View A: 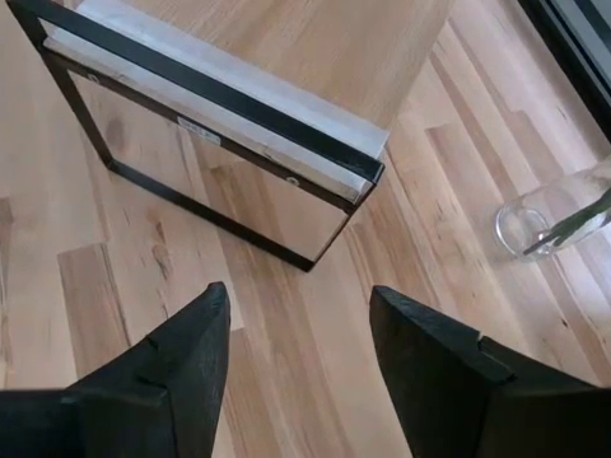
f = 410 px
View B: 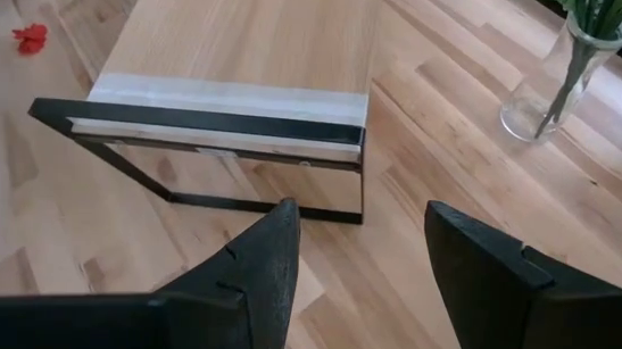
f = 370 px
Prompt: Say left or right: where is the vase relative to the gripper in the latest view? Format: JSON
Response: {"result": "right"}

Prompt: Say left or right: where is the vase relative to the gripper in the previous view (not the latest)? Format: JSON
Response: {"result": "right"}

